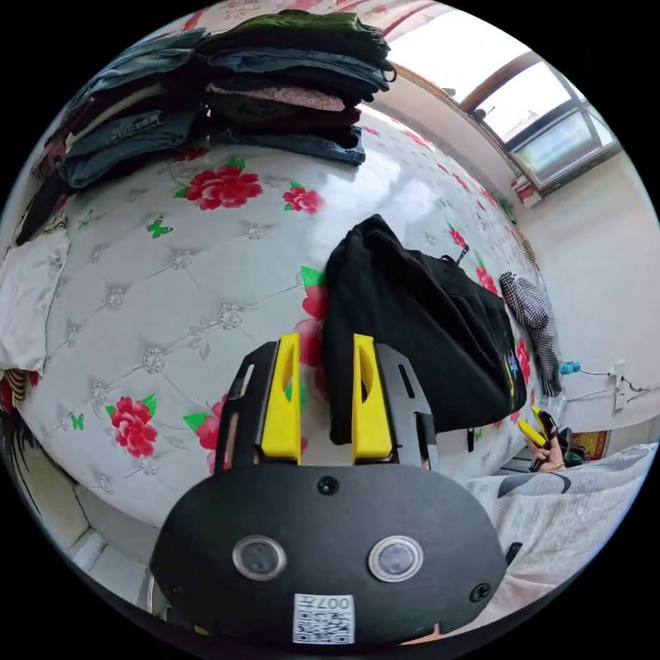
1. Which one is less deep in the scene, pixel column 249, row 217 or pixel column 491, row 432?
Pixel column 249, row 217
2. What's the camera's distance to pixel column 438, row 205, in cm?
About 51.5 cm
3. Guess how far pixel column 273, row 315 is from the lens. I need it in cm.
About 24.9 cm
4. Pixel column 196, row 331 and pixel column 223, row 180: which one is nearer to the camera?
Pixel column 196, row 331
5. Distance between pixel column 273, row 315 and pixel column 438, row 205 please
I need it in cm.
About 66.7 cm
